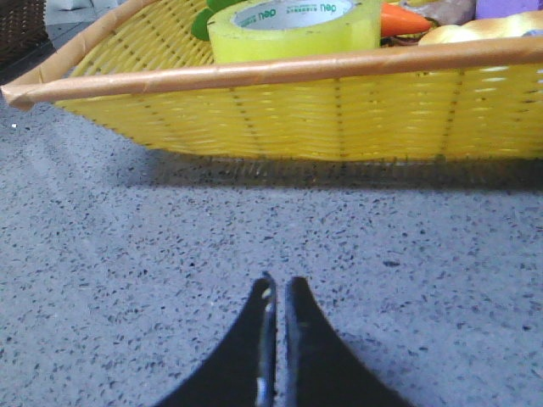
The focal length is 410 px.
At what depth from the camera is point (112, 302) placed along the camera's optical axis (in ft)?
0.574

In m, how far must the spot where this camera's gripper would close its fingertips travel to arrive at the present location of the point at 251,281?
0.057

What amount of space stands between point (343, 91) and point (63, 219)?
0.532ft

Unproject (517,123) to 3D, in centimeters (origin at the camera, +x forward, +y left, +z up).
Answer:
(17.1, -9.9, 2.9)

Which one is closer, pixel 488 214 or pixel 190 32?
pixel 488 214

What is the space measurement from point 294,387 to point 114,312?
12.6 centimetres

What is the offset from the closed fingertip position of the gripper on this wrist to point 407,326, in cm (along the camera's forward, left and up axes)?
(3.1, -4.6, -1.5)

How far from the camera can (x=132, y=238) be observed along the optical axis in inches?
8.05

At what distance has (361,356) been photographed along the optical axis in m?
0.142

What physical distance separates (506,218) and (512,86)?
0.194 ft

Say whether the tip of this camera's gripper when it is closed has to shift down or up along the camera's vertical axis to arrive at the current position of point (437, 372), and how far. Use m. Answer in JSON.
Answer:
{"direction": "down", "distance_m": 0.025}

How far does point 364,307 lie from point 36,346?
5.03 inches

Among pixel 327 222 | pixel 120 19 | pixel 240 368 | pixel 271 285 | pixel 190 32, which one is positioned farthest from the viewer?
pixel 190 32

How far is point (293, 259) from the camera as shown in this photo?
17.9 cm

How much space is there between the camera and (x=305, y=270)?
0.570ft

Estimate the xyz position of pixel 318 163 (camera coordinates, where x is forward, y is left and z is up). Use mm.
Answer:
(231, -24, 18)

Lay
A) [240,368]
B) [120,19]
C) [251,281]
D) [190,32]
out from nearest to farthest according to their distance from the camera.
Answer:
[240,368], [251,281], [120,19], [190,32]

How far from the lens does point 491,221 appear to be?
0.591 feet

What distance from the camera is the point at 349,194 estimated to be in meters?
0.208

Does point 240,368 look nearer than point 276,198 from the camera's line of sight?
Yes

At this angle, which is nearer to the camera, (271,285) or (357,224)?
(271,285)

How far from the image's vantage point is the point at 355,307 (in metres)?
0.157

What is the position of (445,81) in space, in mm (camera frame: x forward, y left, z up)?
(153, -62, 41)

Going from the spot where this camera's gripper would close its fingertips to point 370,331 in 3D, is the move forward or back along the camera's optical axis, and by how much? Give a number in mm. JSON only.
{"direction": "forward", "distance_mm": 31}

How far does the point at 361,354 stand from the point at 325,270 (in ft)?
0.126

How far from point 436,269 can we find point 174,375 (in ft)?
0.348

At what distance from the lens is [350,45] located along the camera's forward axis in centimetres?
24.1
